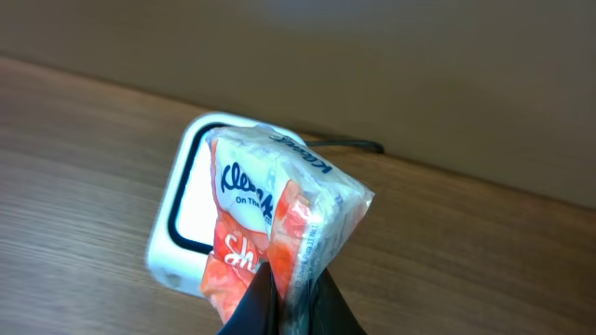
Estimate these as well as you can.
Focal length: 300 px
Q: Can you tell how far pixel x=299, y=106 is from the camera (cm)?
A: 27.6
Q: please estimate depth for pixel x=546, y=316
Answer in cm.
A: 26.3
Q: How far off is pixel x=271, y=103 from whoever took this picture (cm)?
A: 28.3
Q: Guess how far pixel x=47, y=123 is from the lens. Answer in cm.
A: 28.4
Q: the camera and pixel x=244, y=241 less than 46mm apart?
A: no
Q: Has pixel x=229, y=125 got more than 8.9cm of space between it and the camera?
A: yes
